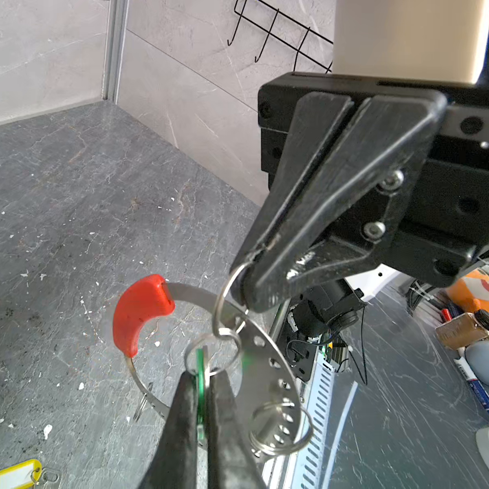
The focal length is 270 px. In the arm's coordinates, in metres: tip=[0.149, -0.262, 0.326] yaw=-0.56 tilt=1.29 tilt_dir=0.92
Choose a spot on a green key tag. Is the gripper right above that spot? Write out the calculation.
Green key tag: at (200, 373)
Where the gripper would land: (202, 390)
Offset right in the picture ≈ -0.003 m
Offset up in the picture ≈ 0.001 m
Picture right, in the arm's axes = (cos(yaw), sin(yaw)) = (cos(-0.56), sin(-0.56)) = (0.847, -0.531)
Picture up, in the arm's axes = (-sin(yaw), cos(yaw)) = (0.531, 0.847)
Move = offset right * picture right + offset up * picture up = -0.003 * (0.847, -0.531) + 0.001 * (0.531, 0.847) = (-0.002, 0.002) m
Goal = tip + move = (0.149, -0.262) + (-0.002, 0.002) = (0.147, -0.260) m
Distance to move = sqrt((-0.002)^2 + 0.002^2) = 0.003 m
Lined up (within 0.02 m)? 0.003 < 0.02, so yes
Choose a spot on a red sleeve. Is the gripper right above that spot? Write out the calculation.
Red sleeve: at (138, 313)
Where the gripper would land: (202, 390)
Offset right in the picture ≈ -0.025 m
Offset up in the picture ≈ 0.030 m
Picture right, in the arm's axes = (cos(yaw), sin(yaw)) = (cos(-0.56), sin(-0.56)) = (0.847, -0.531)
Picture up, in the arm's axes = (-sin(yaw), cos(yaw)) = (0.531, 0.847)
Move = offset right * picture right + offset up * picture up = -0.025 * (0.847, -0.531) + 0.030 * (0.531, 0.847) = (-0.005, 0.039) m
Goal = tip + move = (0.149, -0.262) + (-0.005, 0.039) = (0.144, -0.223) m
Distance to move = sqrt((-0.005)^2 + 0.039^2) = 0.039 m
Lined up (within 0.02 m)? 0.039 >= 0.02, so no
